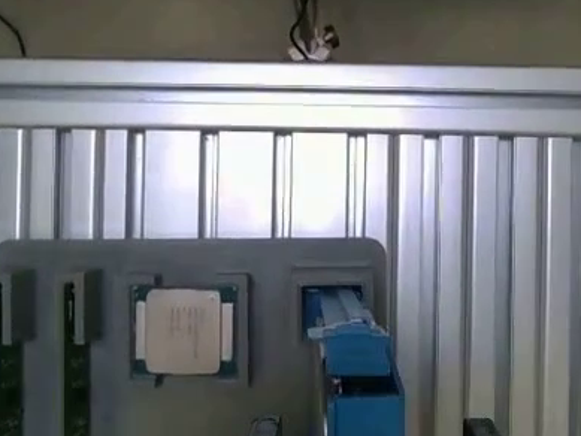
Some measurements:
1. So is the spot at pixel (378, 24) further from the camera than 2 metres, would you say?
no
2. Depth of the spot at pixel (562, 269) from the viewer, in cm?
roughly 30.4 centimetres
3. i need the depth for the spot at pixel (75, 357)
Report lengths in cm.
roughly 29.4 centimetres
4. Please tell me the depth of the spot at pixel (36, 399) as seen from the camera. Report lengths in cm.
roughly 31.1 centimetres
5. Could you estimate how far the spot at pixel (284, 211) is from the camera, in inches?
roughly 12.3 inches
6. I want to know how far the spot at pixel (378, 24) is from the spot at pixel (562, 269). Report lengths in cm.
roughly 92.3 centimetres
